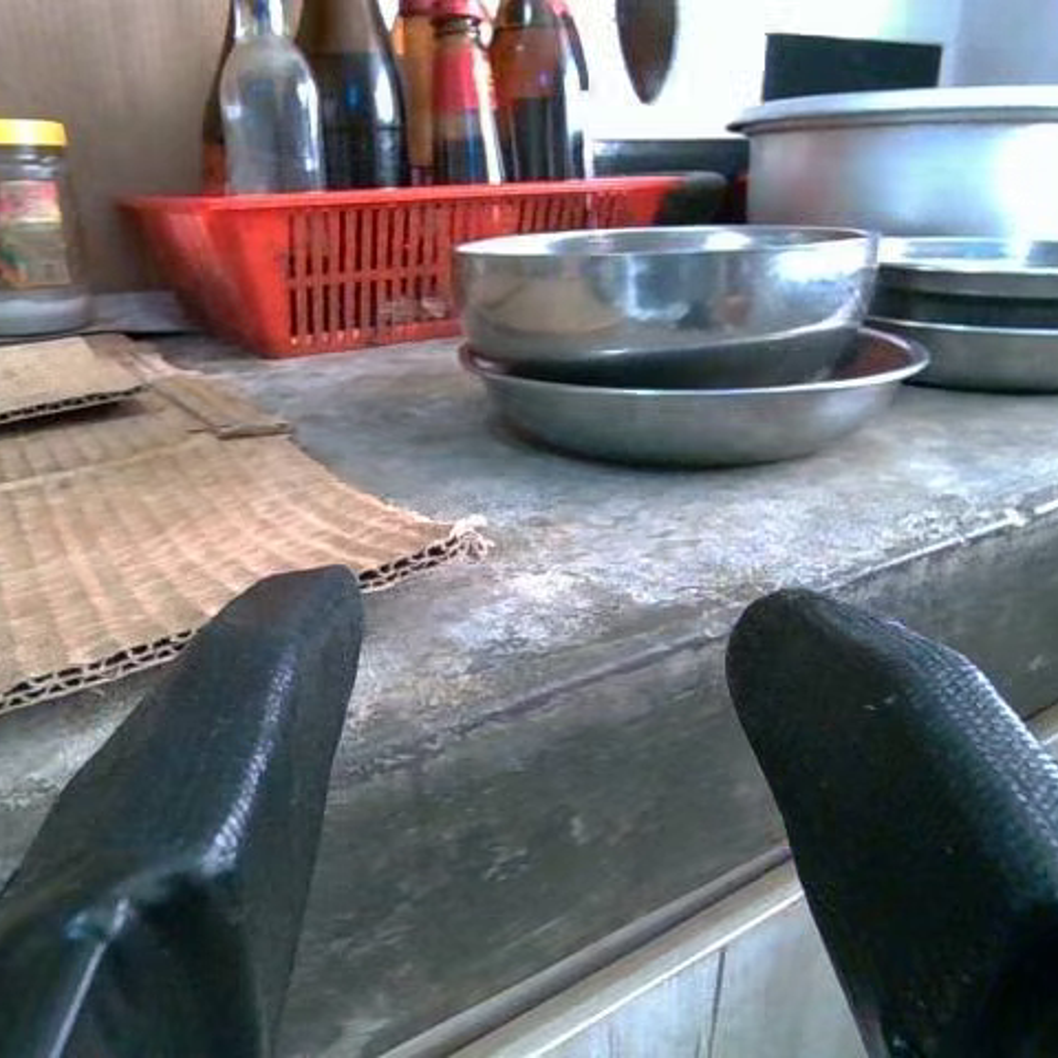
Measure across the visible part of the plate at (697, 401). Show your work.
True size ≈ 13.1 cm
Opposite edges: (495, 412), (895, 392)
Apparent size = sqrt((895 - 495)^2 + (412 - 392)^2) = 400 px
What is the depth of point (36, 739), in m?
0.152
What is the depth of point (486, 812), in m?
0.174
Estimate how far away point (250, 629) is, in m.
0.081
